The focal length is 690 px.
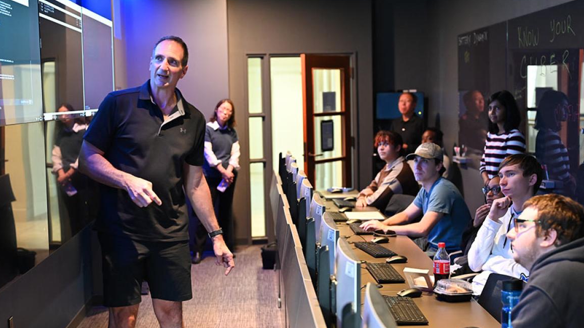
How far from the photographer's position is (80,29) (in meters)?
4.62

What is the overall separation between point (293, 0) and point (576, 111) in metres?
3.94

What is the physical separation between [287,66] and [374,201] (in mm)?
2662

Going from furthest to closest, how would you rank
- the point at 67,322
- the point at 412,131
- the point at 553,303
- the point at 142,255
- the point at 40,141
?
the point at 412,131 → the point at 67,322 → the point at 40,141 → the point at 142,255 → the point at 553,303

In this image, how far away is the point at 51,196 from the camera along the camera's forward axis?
13.2ft

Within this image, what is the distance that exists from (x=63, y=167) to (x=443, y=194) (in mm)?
2465

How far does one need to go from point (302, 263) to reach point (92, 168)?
109cm

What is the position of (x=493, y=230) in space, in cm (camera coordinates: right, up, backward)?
(105, -35, -360)

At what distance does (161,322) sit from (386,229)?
1836 mm

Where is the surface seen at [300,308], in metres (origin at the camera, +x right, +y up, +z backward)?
(0.03, -0.53, -2.51)

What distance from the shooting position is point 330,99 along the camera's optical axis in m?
8.08

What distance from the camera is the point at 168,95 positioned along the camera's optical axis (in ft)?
10.7

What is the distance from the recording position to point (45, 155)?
388 cm

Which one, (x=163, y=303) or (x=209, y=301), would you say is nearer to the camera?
(x=163, y=303)

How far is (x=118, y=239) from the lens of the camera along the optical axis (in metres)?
3.19

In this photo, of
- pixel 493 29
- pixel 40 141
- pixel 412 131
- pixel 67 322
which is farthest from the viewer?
pixel 412 131

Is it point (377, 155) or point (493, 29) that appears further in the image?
point (377, 155)

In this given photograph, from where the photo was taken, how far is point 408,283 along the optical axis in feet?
11.0

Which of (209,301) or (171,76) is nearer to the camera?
(171,76)

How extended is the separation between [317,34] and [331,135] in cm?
120

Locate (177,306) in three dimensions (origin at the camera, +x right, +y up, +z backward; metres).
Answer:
(-0.55, -0.68, -3.30)

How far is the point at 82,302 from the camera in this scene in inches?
200

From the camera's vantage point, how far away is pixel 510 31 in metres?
6.34
